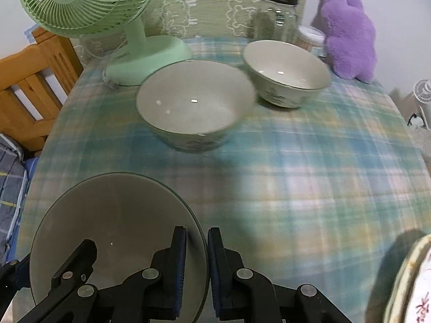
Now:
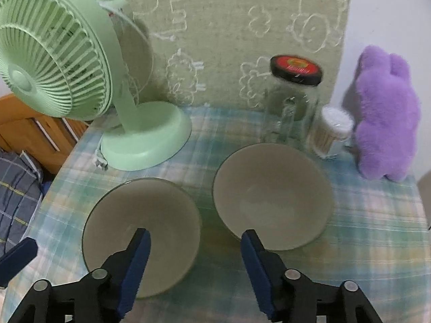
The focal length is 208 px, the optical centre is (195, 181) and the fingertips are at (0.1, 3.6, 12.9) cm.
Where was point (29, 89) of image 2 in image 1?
out of view
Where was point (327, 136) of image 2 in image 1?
[306, 44]
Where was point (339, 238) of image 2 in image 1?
[337, 110]
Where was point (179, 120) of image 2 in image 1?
[181, 44]
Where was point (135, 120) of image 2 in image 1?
[144, 44]
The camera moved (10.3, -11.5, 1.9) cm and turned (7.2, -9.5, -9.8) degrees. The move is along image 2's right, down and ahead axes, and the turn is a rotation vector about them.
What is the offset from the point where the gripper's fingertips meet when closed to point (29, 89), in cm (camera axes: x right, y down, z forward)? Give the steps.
In image 1: out of view, so can't triangulate
Depth by eye ~ 16.0 cm
Right of the camera ~ -18.7 cm
Down from the camera ~ -10.3 cm
Offset = (right, down, depth) - fingertips = (-18.7, -10.3, 16.0) - (0.1, 3.6, 12.9) = (-18.8, -13.9, 3.1) cm
Between the fingers? no
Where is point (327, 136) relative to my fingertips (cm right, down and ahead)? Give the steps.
In image 1: (306, 44)
Lens distortion: too large to triangulate
Depth by eye ~ 26.0 cm
Right of the camera ~ 19.7 cm
Down from the camera ~ -6.7 cm
Offset = (right, down, depth) - fingertips = (19.7, -6.7, 26.0) - (0.1, 3.6, 12.9) = (19.6, -10.3, 13.1) cm
Between the fingers? no
